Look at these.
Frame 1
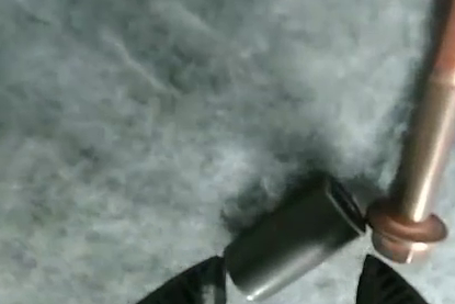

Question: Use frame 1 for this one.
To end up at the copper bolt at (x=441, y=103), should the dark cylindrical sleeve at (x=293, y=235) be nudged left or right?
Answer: right

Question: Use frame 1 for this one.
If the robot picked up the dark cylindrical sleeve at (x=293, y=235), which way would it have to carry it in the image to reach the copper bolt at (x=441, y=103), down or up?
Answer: up

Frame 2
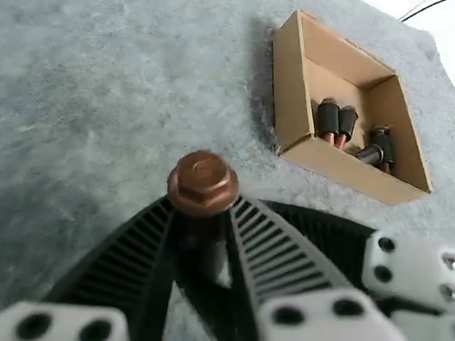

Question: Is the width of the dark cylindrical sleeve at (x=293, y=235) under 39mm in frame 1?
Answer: Yep.

